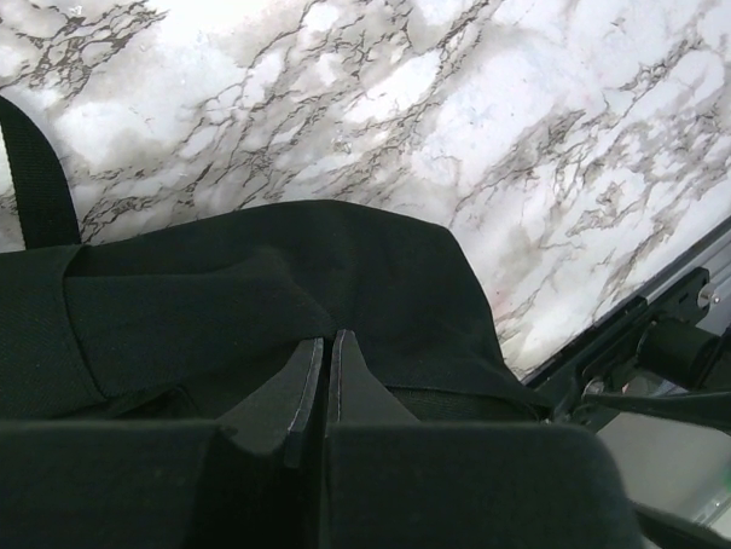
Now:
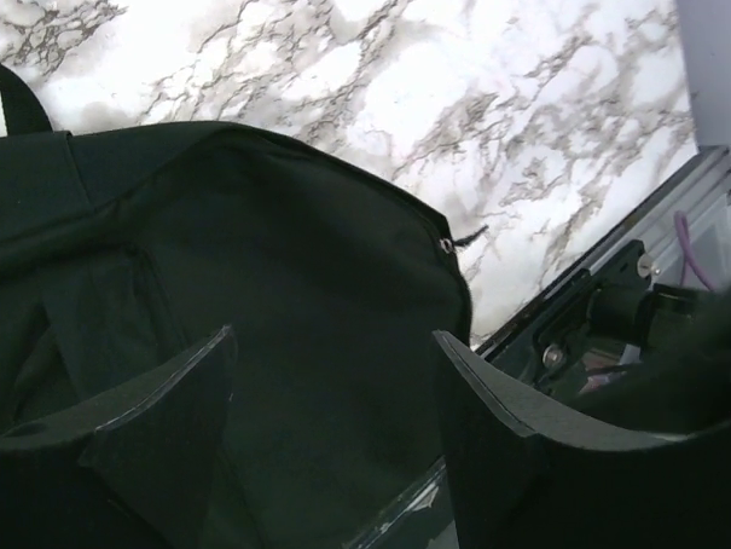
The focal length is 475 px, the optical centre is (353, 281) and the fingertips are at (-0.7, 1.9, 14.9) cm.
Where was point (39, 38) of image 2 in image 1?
[59, 52]
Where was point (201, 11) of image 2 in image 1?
[256, 15]
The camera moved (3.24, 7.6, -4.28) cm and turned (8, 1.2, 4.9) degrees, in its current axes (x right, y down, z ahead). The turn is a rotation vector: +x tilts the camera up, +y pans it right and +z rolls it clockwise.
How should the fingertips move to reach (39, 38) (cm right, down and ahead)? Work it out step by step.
In image 1: (59, 52)
Lens distortion: small
With the camera's turn undone = (59, 52) rotated by (-8, -1.2, -4.9) degrees = (46, 151)
Parallax in y = 151 − 38 = 113 px
Pixels from centre = 151 − 281 = -130 px
Depth = (focal length × move down − pixels from centre × move ahead) ÷ parallax = (475 × 7.6 − (-130) × (-4.28)) ÷ 113 = (3610 − 556.4) ÷ 113 = 3053.6 ÷ 113 = 27.0 cm
Right of the camera ≈ -18.1 cm
Down from the camera ≈ -14.0 cm
Offset = (right, down, depth) − fingertips = (-18.1, -14.0, 27.0) − (-0.7, 1.9, 14.9) = (-17.4, -15.9, 12.1) cm
Between the fingers? no
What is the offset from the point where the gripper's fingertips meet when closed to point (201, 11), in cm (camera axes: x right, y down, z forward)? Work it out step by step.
In image 1: (256, 15)
Lens distortion: small
With the camera's turn undone = (256, 15) rotated by (-8, -1.2, -4.9) degrees = (234, 104)
Parallax in y = 104 − 11 = 93 px
Pixels from centre = 104 − 281 = -177 px
Depth = (focal length × move down − pixels from centre × move ahead) ÷ parallax = (475 × 7.6 − (-177) × (-4.28)) ÷ 93 = (3610 − 757.56) ÷ 93 = 2852.44 ÷ 93 = 30.7 cm
Right of the camera ≈ -9.9 cm
Down from the camera ≈ -17.7 cm
Offset = (right, down, depth) − fingertips = (-9.9, -17.7, 30.7) − (-0.7, 1.9, 14.9) = (-9.2, -19.6, 15.8) cm
Between the fingers? no
